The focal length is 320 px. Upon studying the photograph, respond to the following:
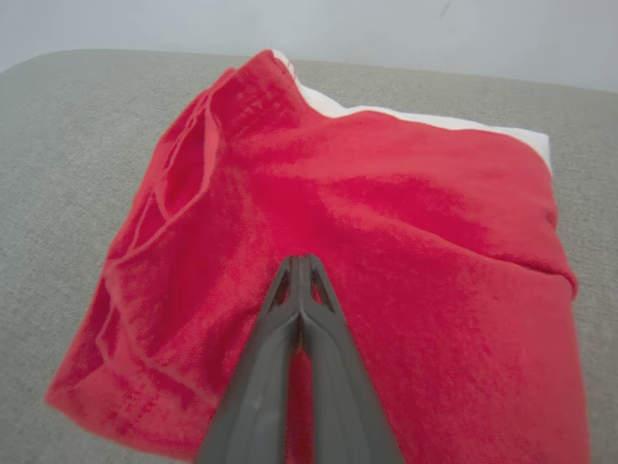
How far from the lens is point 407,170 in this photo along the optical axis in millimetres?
130

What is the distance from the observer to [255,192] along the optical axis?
136 mm

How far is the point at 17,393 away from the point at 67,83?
333 mm

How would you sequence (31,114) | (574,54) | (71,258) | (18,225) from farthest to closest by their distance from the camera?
(574,54), (31,114), (18,225), (71,258)

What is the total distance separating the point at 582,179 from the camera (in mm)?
156

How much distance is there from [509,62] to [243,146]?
0.399 metres

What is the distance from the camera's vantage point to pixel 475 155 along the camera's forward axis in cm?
13.5

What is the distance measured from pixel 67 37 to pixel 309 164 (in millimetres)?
779

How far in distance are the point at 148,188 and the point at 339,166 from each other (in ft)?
0.260

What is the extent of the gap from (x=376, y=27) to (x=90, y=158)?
372 mm

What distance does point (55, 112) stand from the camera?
29.4 cm

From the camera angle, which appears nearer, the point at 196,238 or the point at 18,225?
the point at 196,238

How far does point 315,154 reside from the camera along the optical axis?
5.65 inches

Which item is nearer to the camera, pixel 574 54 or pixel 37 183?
pixel 37 183

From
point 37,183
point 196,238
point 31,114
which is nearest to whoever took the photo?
point 196,238

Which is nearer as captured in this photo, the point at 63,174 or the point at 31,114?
the point at 63,174

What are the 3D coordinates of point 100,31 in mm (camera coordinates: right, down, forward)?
(-387, -372, 593)

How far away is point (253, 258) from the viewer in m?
0.121

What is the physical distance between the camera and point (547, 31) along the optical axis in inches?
13.61

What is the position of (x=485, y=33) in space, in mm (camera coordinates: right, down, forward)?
(207, -232, 372)

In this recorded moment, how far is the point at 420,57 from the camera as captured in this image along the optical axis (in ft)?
1.373

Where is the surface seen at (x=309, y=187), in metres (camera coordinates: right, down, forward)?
(0.001, -0.019, 0.134)

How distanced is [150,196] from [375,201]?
0.088m
